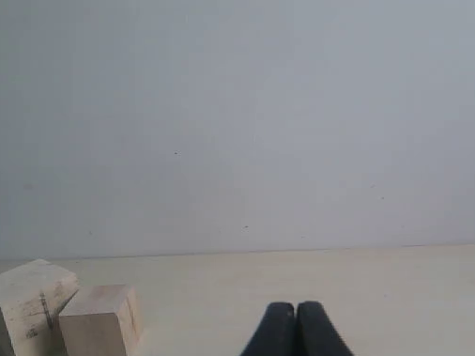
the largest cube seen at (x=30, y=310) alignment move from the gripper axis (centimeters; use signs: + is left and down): 26, 19
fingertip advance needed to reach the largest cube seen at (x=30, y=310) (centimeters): 31
